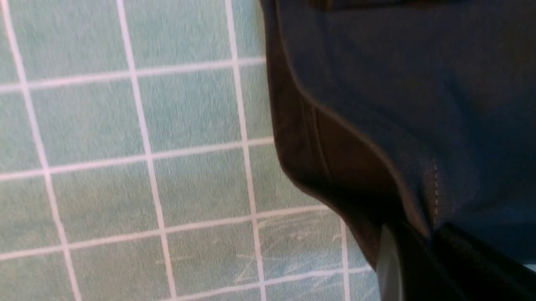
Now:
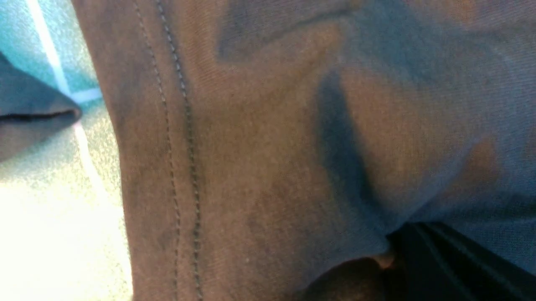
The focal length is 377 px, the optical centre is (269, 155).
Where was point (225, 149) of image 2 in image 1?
out of view
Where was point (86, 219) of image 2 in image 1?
out of view
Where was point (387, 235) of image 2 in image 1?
on the gripper
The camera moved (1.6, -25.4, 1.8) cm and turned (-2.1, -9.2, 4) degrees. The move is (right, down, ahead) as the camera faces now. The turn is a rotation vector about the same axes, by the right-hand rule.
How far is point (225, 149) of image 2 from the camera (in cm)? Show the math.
Match in image 1: out of view, so can't triangulate
Depth: about 10.3 cm
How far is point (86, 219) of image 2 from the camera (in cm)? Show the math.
Match in image 1: out of view, so can't triangulate
Depth: about 11.9 cm
